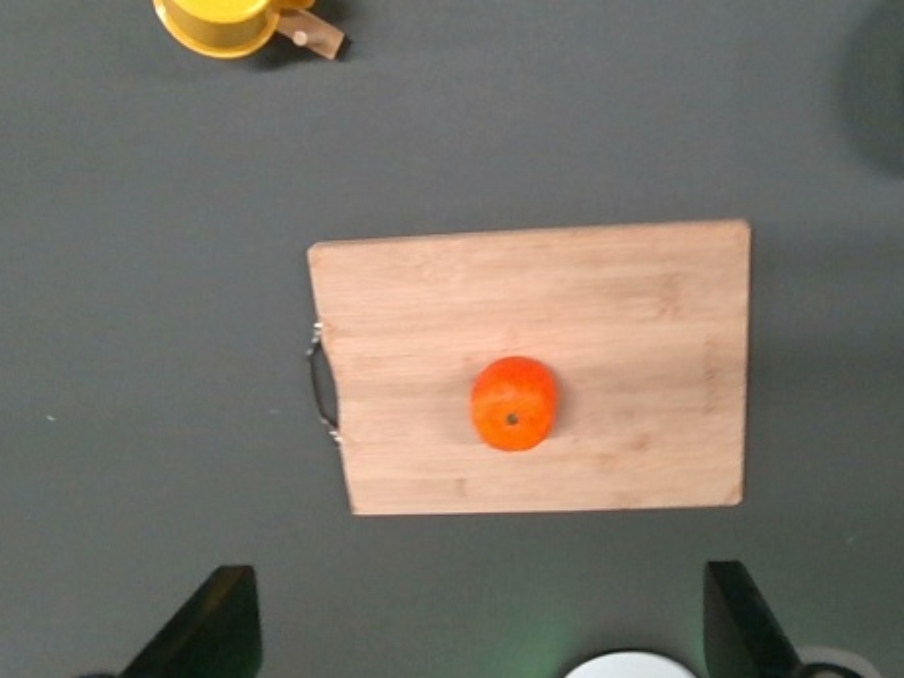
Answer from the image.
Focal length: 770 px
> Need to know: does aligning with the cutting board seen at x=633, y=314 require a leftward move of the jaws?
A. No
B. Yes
A.
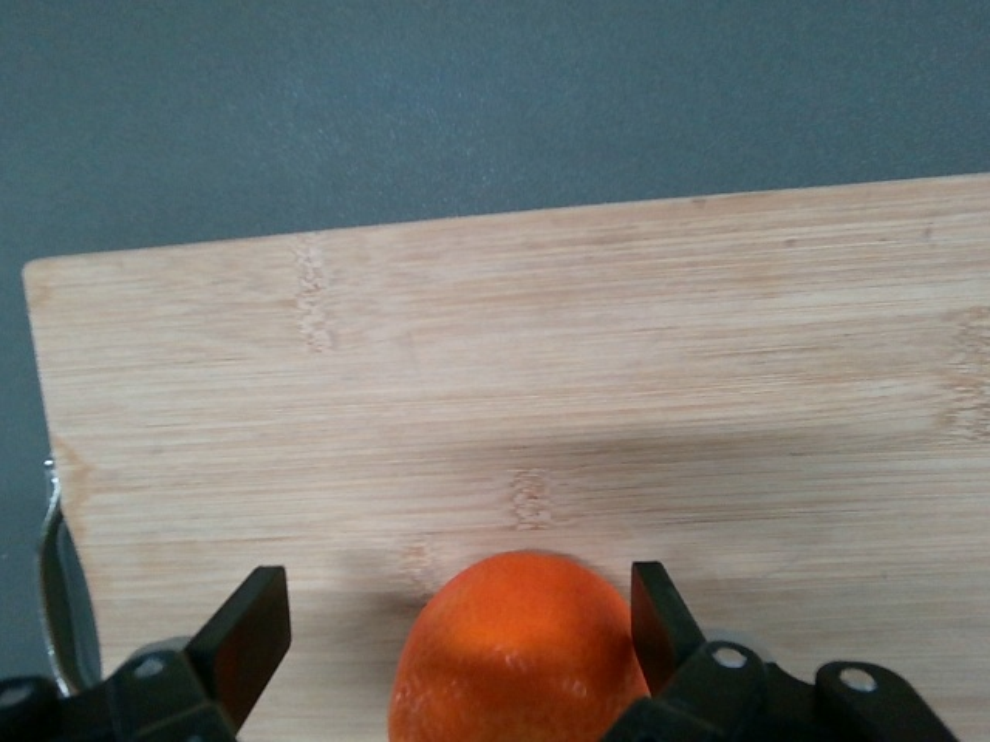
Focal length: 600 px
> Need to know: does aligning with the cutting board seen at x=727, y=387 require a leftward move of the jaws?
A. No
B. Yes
A.
